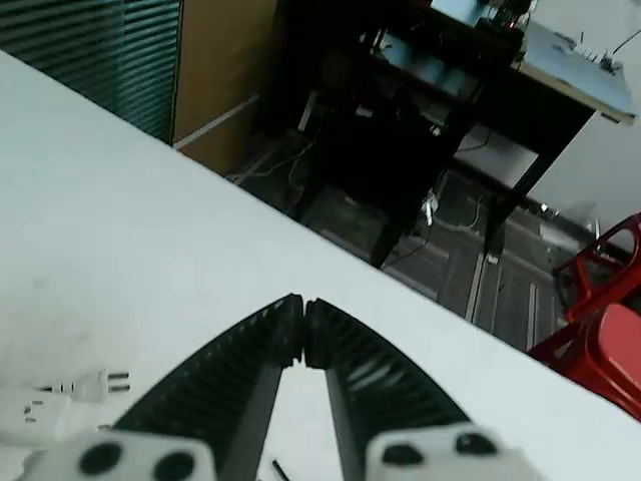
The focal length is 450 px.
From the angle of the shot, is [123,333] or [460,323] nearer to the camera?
[123,333]

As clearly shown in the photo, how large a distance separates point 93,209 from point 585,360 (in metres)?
1.035

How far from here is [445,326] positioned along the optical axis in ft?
1.684

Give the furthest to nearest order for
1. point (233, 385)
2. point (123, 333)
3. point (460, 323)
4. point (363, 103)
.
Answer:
point (363, 103) > point (460, 323) > point (123, 333) > point (233, 385)

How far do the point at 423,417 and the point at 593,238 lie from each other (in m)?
1.959

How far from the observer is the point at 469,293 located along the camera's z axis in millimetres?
1494

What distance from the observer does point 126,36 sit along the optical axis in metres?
0.950

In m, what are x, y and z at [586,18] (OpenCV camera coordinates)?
(0.764, -0.668, 1.356)

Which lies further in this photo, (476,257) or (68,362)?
(476,257)

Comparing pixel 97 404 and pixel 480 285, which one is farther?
pixel 480 285

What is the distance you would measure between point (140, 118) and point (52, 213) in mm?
758

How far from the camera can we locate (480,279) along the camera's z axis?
1556 mm

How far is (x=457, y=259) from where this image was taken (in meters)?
1.587

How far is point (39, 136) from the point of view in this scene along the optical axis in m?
0.509

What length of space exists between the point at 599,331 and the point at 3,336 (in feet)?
3.687

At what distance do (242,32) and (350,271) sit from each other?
105.5 cm

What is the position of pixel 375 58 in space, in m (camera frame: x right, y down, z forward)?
(0.102, -0.432, 1.074)

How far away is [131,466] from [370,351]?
5.5cm

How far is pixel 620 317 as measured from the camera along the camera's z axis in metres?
1.101

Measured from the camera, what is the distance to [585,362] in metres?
1.022

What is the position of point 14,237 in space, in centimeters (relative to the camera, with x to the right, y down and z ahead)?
(-29.3, -0.3, 41.7)

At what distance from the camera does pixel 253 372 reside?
0.098 meters

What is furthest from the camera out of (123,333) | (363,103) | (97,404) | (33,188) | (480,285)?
(480,285)
